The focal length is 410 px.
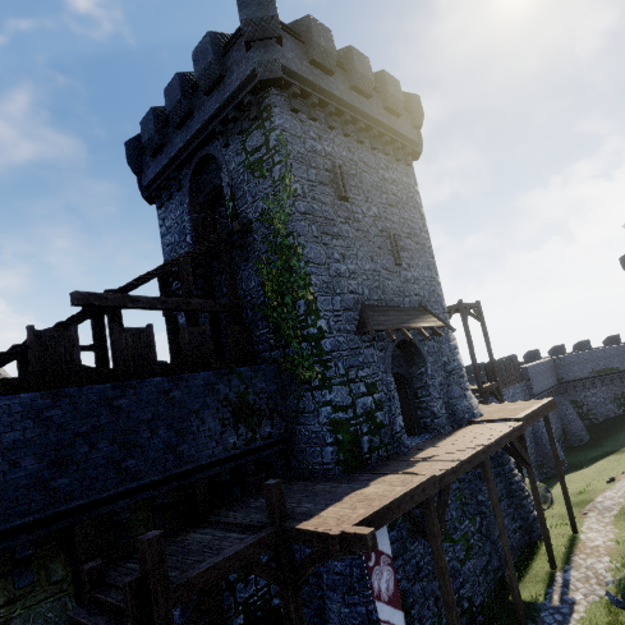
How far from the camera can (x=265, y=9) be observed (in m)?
14.6

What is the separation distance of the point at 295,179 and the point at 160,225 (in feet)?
31.8

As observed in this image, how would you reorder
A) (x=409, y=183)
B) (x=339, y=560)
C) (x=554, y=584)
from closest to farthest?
(x=339, y=560) < (x=554, y=584) < (x=409, y=183)

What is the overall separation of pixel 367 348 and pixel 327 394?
2747mm

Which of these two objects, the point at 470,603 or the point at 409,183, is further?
the point at 409,183

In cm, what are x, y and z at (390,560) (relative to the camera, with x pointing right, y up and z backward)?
(186, -592, -957)

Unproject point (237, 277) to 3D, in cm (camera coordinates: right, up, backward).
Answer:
(-303, 138, -1661)

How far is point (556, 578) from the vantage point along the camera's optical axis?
49.2 feet

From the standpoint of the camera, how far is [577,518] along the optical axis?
66.8 ft

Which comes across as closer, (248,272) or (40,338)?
(40,338)

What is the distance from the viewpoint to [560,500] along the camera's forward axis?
23.8 meters

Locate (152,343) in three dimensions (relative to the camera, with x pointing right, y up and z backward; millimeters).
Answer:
(-4759, -922, -12318)

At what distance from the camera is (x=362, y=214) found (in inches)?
675

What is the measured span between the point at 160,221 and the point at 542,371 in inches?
1402

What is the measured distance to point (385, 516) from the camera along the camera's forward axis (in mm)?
9132

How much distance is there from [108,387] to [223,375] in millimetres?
3479

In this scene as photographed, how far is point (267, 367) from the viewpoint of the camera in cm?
1433

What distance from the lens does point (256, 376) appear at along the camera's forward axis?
13837mm

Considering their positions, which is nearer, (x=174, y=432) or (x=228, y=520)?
(x=228, y=520)

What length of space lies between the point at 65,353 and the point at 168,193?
12.0 metres

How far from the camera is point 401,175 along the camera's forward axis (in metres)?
20.6

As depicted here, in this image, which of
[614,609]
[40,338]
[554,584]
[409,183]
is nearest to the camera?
[40,338]

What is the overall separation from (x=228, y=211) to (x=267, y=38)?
6.21 meters
